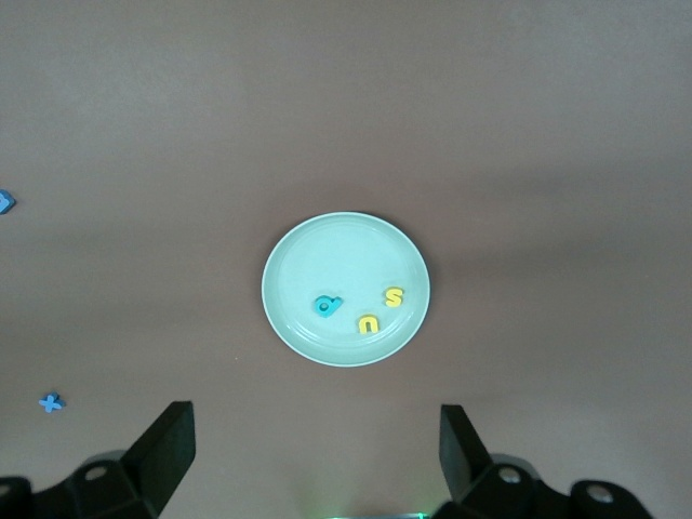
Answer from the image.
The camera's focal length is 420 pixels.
> Distance of the blue plate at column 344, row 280 from the gripper fingertips?
A: 349 millimeters
B: 761 millimeters
A: 349 millimeters
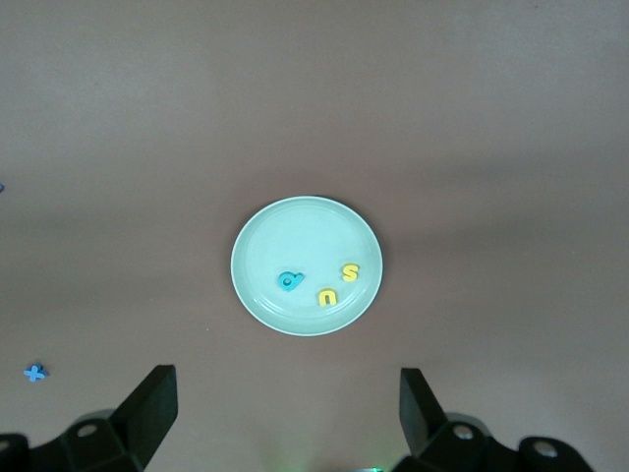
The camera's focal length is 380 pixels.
> Distance of the plate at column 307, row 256 from the gripper fingertips?
A: 245 millimeters
B: 352 millimeters
B: 352 millimeters
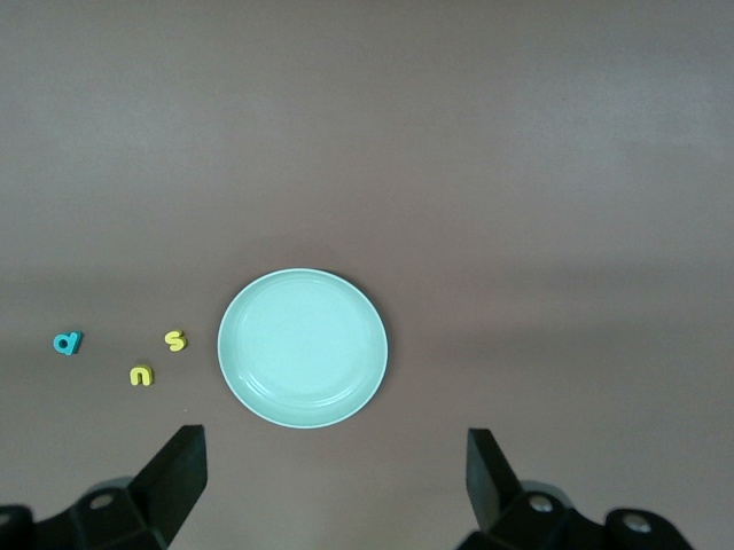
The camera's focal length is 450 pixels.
> Distance of the plate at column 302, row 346 from the gripper fingertips?
A: 713 millimeters
B: 382 millimeters
C: 205 millimeters
D: 1332 millimeters
B: 382 millimeters
